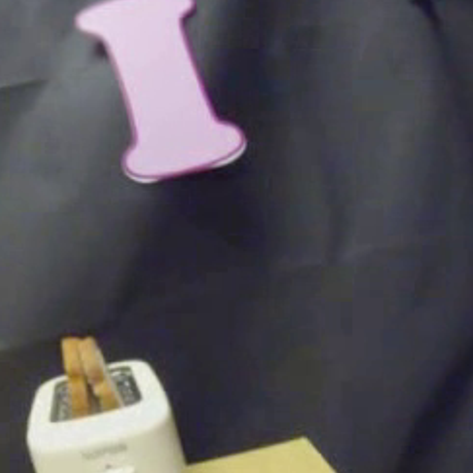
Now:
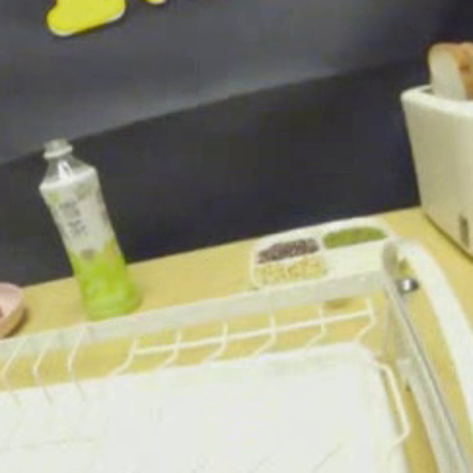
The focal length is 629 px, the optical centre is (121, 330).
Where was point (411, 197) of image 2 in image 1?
hidden
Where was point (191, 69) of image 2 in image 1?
out of view
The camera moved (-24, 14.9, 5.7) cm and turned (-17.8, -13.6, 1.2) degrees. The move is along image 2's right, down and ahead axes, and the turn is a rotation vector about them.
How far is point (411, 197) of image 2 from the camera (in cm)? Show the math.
Match in image 1: hidden, so can't triangulate
Depth by eye ≈ 75.2 cm
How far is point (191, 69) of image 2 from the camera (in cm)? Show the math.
Match in image 1: out of view, so can't triangulate
Depth by eye ≈ 74.3 cm
